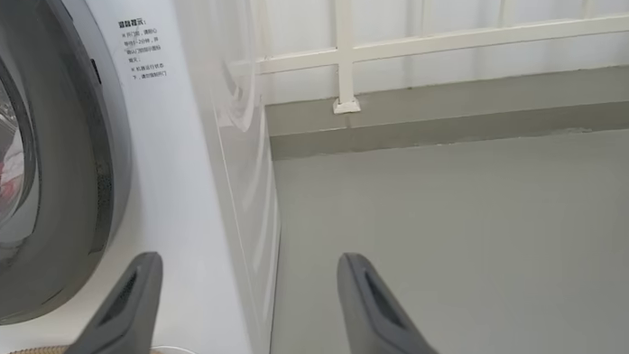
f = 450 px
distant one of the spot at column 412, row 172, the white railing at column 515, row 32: the white railing at column 515, row 32
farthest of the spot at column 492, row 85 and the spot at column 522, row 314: the spot at column 492, row 85
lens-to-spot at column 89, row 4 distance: 33.8 centimeters
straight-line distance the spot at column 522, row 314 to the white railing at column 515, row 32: 90.3 centimeters
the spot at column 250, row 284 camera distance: 53.8 centimeters
